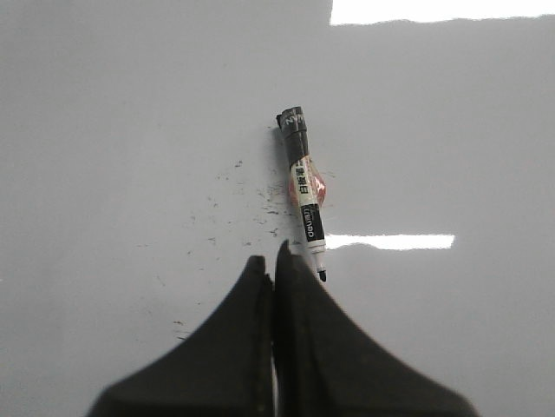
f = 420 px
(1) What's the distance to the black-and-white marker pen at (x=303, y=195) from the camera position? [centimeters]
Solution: The black-and-white marker pen at (x=303, y=195) sits about 32.8 cm away.
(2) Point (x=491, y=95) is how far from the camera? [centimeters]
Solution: Its depth is about 36.9 cm.
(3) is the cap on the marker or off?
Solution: it looks like the cap is off, since a small dark tip is showing at the lower end.
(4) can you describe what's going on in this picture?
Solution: a black and white marker is resting on a shiny pale grey surface, with something round and reddish partly hidden behind it. there are small dark specks to the left of it and bright reflections on the surface. a dark, blurry gripper reaches up from the bottom of the view.
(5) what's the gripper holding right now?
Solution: nothing that i can see
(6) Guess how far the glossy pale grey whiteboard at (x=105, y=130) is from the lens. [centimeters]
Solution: It's roughly 36.3 cm from the lens.
